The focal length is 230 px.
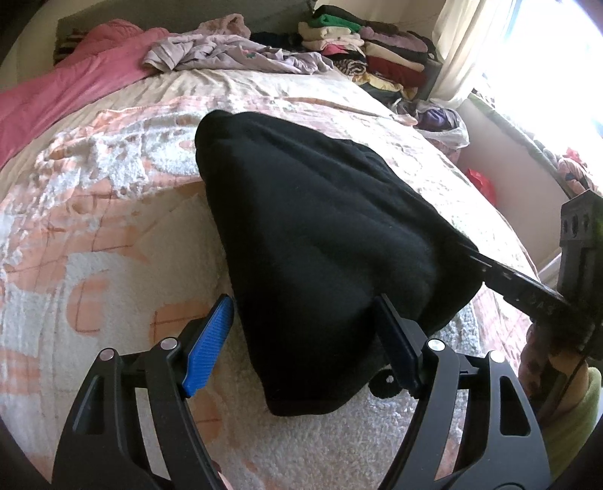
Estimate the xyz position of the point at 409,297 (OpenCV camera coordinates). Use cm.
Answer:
(6.7, 3.6, 13.0)

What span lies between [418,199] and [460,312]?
12.4 cm

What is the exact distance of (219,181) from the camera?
146 millimetres

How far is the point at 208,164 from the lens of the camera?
15.7cm

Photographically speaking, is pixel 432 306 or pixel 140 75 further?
pixel 140 75

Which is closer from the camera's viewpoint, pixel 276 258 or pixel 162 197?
pixel 276 258

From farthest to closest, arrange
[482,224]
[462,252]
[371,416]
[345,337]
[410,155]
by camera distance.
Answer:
1. [410,155]
2. [482,224]
3. [462,252]
4. [371,416]
5. [345,337]

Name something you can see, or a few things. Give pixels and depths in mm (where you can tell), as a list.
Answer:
- pink quilt (57, 98)
- white plastic bag (445, 124): 1094 mm
- black fleece garment (320, 234): 134 mm

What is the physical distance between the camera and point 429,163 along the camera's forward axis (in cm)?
40.7

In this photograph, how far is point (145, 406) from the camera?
0.10 meters

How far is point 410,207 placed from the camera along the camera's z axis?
0.563 ft

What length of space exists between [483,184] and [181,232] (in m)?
1.50

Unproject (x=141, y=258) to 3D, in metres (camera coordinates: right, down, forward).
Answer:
(-0.134, 0.015, 0.161)

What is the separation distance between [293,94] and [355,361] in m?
0.60

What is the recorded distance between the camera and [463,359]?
6.3 cm

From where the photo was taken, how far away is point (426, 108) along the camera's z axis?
113.9 cm

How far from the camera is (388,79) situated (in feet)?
4.09

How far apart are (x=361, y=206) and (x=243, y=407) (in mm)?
158
